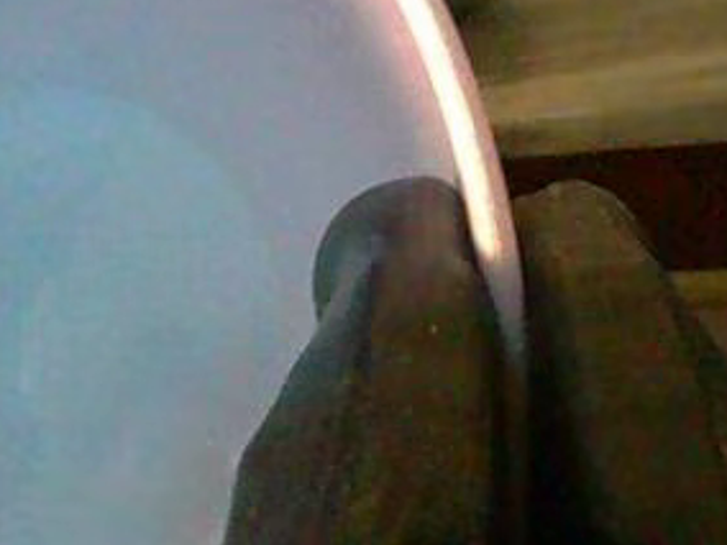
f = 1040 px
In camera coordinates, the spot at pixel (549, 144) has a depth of 13.7 inches.
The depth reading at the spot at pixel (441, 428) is 2.5 inches.
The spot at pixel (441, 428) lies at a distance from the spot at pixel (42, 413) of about 3.5 inches.
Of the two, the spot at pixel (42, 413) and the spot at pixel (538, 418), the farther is the spot at pixel (42, 413).
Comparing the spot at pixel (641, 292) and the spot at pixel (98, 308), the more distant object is the spot at pixel (98, 308).
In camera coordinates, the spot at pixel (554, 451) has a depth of 2.8 inches.
